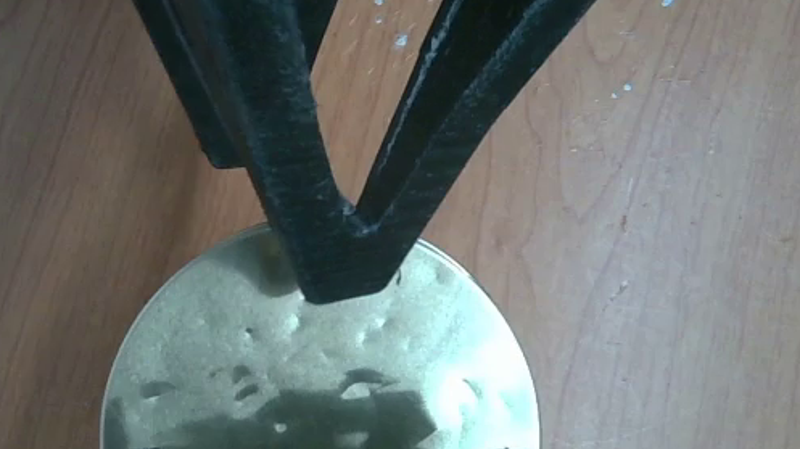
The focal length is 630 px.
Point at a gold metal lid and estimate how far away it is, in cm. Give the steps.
Location: (327, 433)
Endpoints: (102, 436), (538, 436)
Apparent size = 538 - 102 = 436 px
True size ~ 8.0 cm
Distance = focal length * true size / apparent size = 630 * 8.0 / 436 = 11.6 cm
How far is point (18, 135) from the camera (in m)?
0.197
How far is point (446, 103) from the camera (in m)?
0.086
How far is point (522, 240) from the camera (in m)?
0.193
